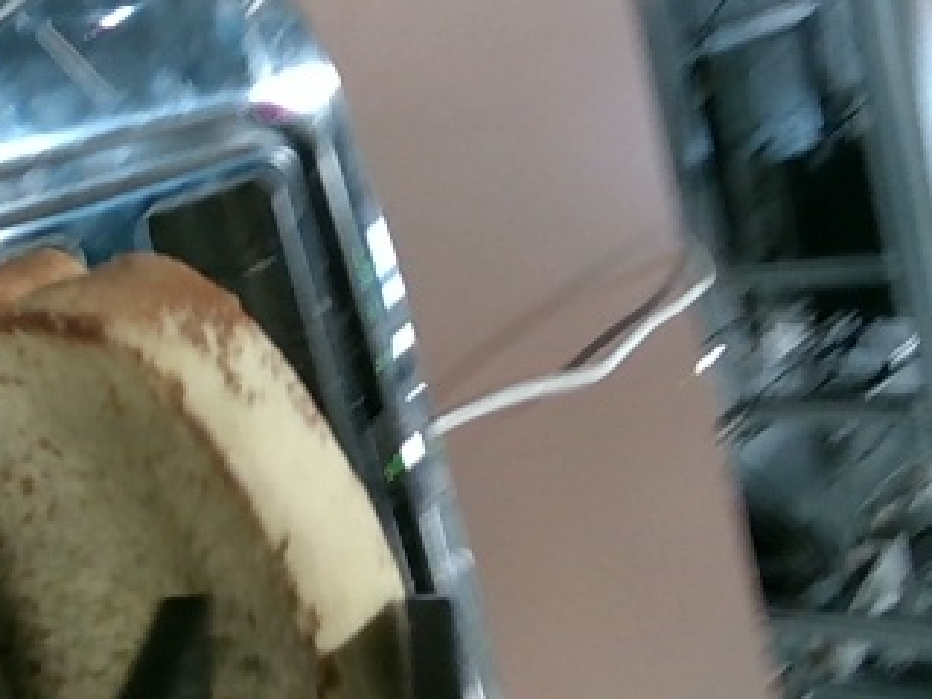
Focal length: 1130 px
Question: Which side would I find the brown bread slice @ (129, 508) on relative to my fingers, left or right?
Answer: left

